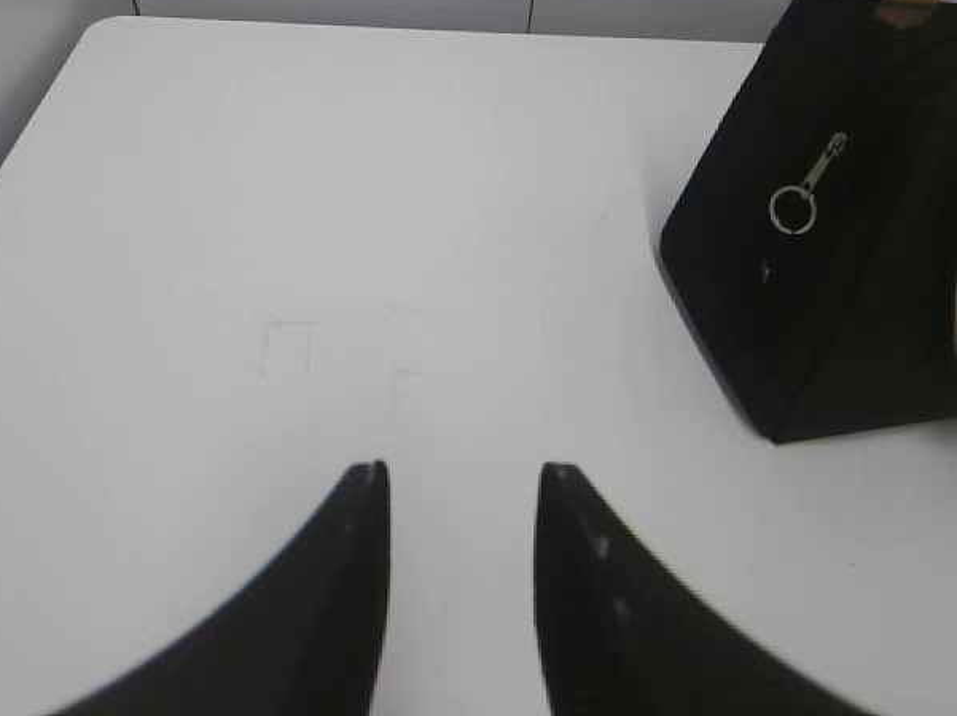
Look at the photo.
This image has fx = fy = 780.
| fingertip distance (the bag located at <809, 242>) | 297mm |
